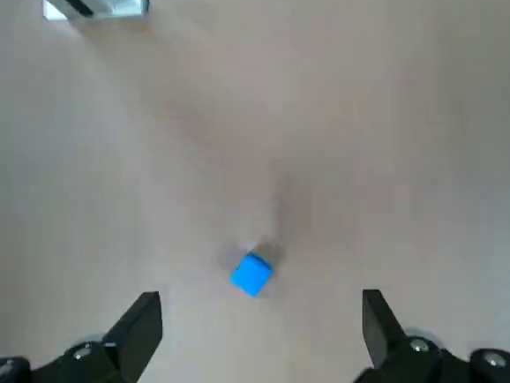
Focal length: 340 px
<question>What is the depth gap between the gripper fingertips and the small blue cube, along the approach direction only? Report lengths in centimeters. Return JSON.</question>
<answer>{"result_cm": 6.5}</answer>
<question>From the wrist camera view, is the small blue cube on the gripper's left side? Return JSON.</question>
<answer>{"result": true}</answer>
